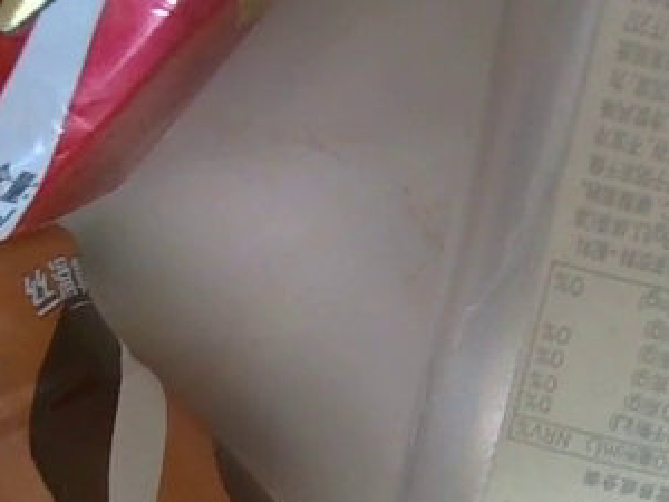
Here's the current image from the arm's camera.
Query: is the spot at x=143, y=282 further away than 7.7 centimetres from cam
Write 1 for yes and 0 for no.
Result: 1
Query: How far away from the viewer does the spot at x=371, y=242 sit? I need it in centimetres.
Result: The camera is 15.8 centimetres from the spot at x=371, y=242.
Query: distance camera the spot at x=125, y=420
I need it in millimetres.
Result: It's 141 millimetres away.
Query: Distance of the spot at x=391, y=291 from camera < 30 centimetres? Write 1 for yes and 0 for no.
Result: 1
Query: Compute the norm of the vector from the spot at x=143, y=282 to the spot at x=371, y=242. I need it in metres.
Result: I get 0.044 metres.
